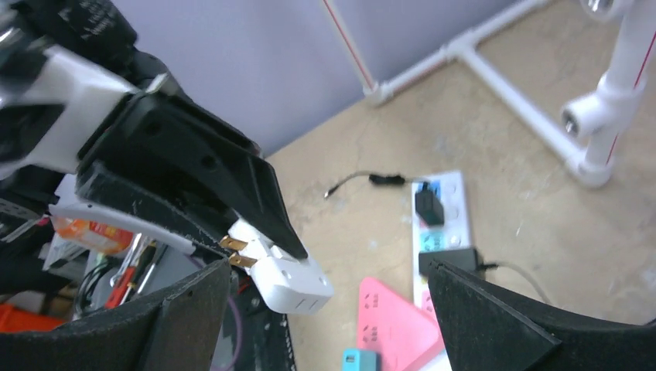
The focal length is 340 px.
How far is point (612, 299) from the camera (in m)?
0.377
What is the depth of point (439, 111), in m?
0.630
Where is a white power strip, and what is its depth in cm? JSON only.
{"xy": [435, 239], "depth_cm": 47.9}
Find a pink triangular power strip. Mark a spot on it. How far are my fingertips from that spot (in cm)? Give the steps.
Where the fingertips would meet: pixel (329, 249), depth ≈ 14.8 cm
Pink triangular power strip: pixel (399, 334), depth ≈ 41.0 cm
Forward = object depth - fingertip depth = 41.0 - 14.8 = 26.2 cm
Right of the fingertips ≈ 8.2 cm
Down from the fingertips ≈ 15.0 cm
Total distance = √(forward² + right² + down²) = √(26.2² + 8.2² + 15.0²) = 31.3 cm
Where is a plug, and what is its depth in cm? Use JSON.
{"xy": [429, 209], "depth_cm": 45.0}
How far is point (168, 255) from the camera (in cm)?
78.3
